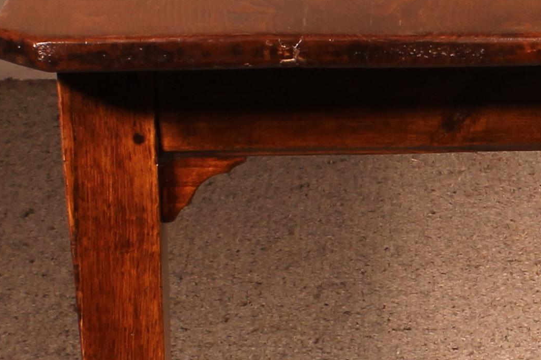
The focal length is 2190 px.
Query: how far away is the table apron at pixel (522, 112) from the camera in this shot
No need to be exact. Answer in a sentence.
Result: From the lens, the table apron at pixel (522, 112) is about 184 centimetres away.
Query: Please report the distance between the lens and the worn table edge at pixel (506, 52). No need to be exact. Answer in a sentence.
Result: From the lens, the worn table edge at pixel (506, 52) is about 174 centimetres away.
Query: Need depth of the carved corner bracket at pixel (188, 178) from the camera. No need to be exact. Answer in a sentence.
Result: Seen from the camera, the carved corner bracket at pixel (188, 178) lies at a depth of 185 centimetres.
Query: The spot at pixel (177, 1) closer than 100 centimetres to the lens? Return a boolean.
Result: False
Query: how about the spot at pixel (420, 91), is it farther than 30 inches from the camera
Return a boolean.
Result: True
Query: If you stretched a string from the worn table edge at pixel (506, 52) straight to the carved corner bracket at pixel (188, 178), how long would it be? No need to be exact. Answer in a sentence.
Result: Going straight from the worn table edge at pixel (506, 52) to the carved corner bracket at pixel (188, 178) covers 31 centimetres.
